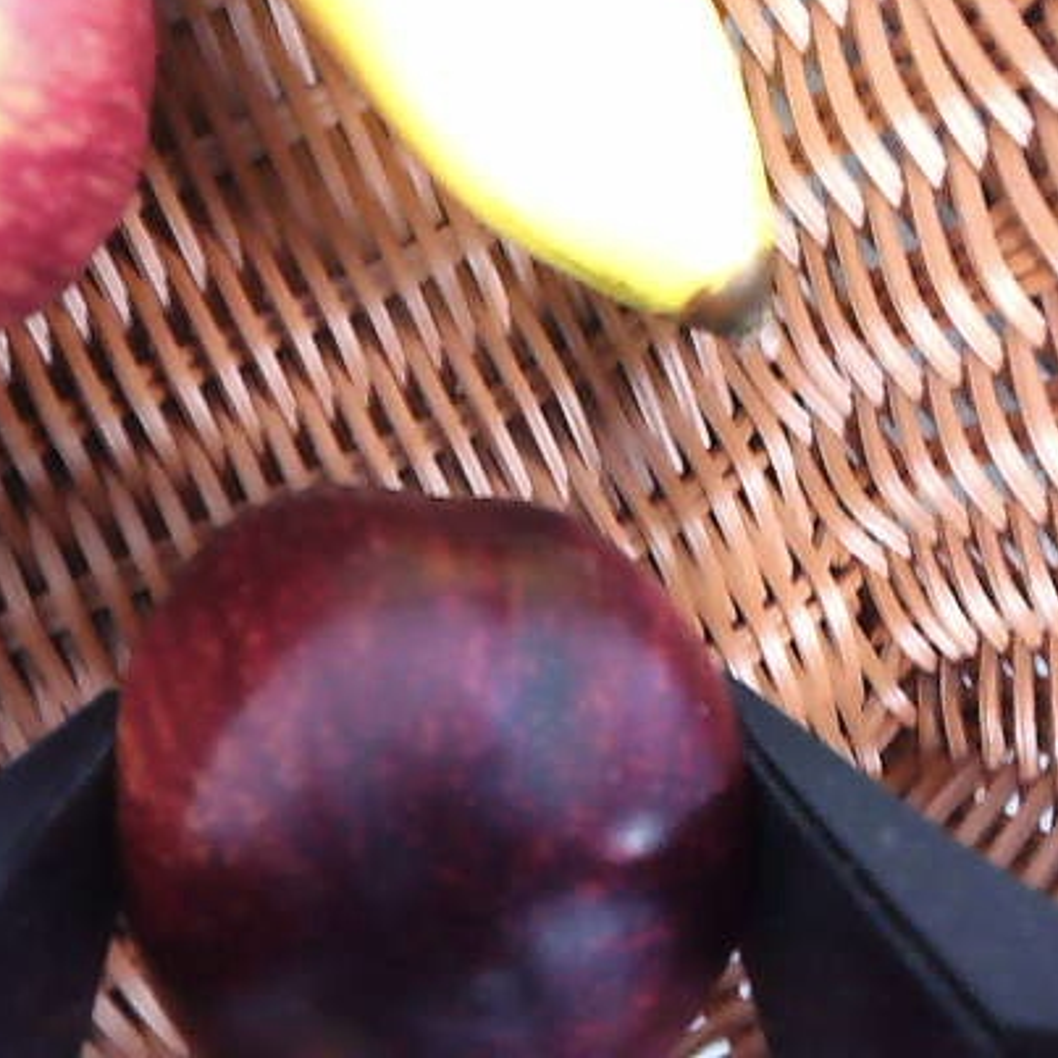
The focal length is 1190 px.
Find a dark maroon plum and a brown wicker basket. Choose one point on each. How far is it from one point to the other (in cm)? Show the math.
Dark maroon plum: at (439, 820), depth ~ 9.5 cm
Brown wicker basket: at (946, 505), depth ~ 14.6 cm
Offset across the image ~ 6.6 cm
Depth offset = 14.6 - 9.5 = 5.1 cm
Straight-line distance = sqrt(offset across the image**2 + depth offset**2) = sqrt(6.6**2 + 5.1**2) = 8.3 cm
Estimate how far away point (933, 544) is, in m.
0.151
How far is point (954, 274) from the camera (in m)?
0.131
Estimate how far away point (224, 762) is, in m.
0.096
